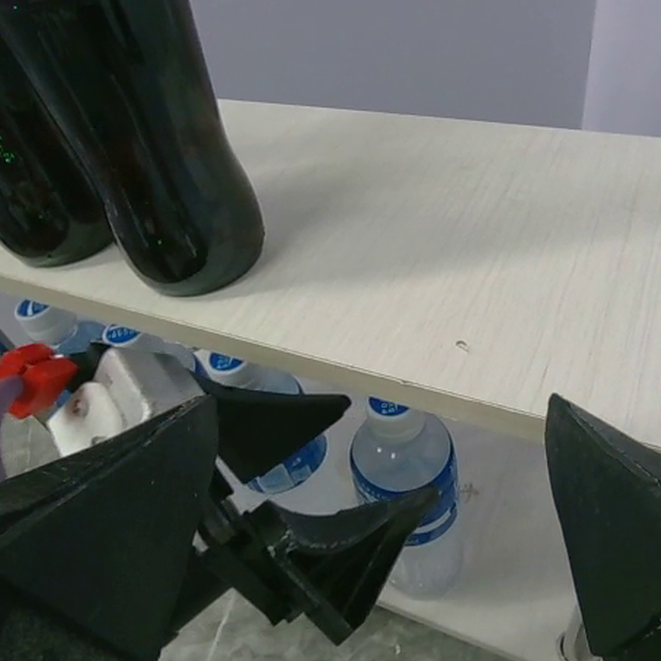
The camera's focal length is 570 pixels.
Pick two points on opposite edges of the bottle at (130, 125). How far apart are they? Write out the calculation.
True size ≈ 5.5 cm
Opposite edges: (80, 154), (208, 82)
Size in the image = sqrt((208 - 80)^2 + (154 - 82)^2) = 147 px
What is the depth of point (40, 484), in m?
0.09
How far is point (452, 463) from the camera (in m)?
0.33
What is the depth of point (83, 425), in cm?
18.2
